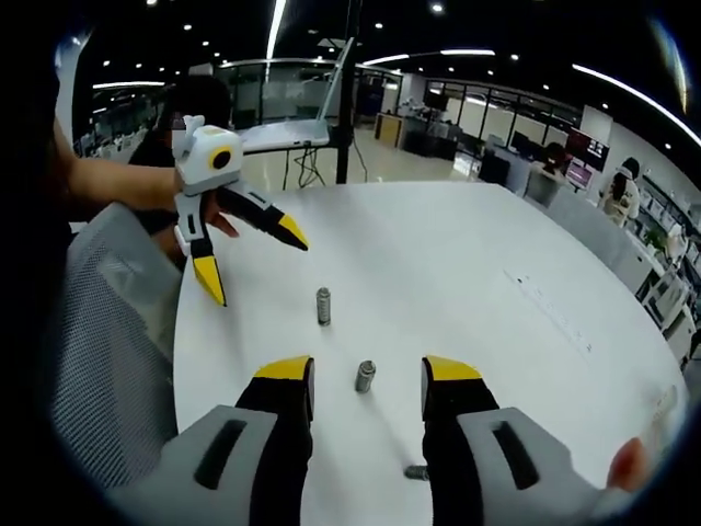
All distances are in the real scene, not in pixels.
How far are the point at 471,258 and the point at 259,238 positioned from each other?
1.389ft

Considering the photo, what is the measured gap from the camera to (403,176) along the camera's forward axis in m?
3.108

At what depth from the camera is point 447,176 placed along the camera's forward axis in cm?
357.0

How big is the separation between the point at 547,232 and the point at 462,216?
387 mm

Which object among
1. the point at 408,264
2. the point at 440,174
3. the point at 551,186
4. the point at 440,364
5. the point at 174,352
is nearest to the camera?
the point at 440,364

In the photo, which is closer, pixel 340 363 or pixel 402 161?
pixel 340 363

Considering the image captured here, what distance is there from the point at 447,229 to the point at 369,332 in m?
0.348

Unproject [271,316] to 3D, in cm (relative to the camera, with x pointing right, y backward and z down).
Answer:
(-11.4, -28.2, 7.3)

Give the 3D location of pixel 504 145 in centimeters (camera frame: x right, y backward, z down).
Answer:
(312.8, -383.3, -247.4)

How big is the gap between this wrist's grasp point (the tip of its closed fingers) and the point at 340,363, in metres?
0.132

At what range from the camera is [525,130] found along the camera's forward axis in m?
3.620

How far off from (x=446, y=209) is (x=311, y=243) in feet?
1.320

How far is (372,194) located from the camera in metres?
0.635

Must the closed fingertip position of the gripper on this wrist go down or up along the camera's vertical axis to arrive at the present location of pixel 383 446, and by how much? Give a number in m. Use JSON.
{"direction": "down", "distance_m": 0.117}

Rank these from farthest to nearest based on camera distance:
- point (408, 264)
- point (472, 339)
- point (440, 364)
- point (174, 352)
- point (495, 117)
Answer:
1. point (495, 117)
2. point (408, 264)
3. point (472, 339)
4. point (174, 352)
5. point (440, 364)

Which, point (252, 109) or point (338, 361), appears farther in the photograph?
point (252, 109)

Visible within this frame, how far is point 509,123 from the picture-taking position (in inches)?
151.30

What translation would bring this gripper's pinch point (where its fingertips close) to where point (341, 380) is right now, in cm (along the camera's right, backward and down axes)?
(-2.3, -10.0, 6.8)

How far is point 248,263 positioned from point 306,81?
19.081 ft

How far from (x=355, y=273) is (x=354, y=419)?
0.221 metres

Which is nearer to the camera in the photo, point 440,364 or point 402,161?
point 440,364

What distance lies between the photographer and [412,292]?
13.62 inches

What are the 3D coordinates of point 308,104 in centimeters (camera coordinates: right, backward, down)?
(-119.3, -451.8, -367.8)

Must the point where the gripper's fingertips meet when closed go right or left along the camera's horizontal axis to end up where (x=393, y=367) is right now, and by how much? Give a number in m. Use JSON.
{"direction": "right", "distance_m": 0.036}

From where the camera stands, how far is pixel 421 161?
416.2cm

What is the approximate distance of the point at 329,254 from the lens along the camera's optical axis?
1.300 feet

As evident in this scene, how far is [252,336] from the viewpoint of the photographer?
0.829ft
